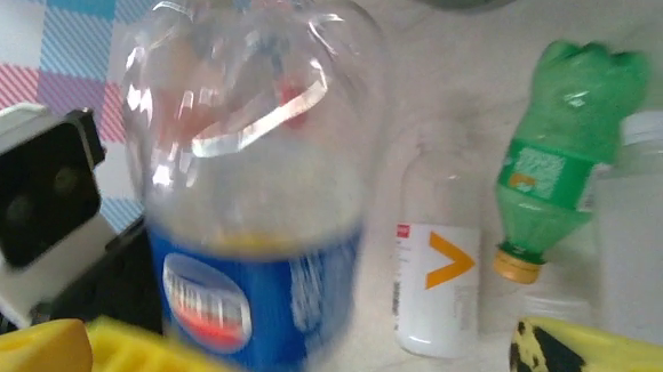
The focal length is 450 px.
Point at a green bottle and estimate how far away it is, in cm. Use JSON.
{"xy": [585, 88], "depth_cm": 26.4}
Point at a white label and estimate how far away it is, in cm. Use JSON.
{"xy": [436, 302], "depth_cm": 33.6}
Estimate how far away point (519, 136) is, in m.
0.29
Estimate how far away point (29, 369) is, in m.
0.07
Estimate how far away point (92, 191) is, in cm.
16.4
